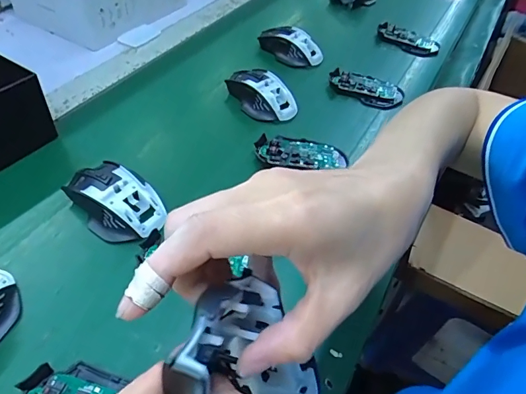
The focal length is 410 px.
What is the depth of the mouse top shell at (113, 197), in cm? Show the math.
Edges: (93, 167), (143, 240)
Actual size ≈ 9.2 cm
Size in pixels = sqrt((143 - 93)^2 + (240 - 167)^2) = 88 px
Distance = focal length * actual size / size in pixels = 410 * 9.2 / 88 = 42.9 cm
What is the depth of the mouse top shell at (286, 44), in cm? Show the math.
Edges: (267, 29), (318, 65)
Actual size ≈ 10.5 cm
Size in pixels = sqrt((318 - 267)^2 + (65 - 29)^2) = 62 px
Distance = focal length * actual size / size in pixels = 410 * 10.5 / 62 = 69.4 cm
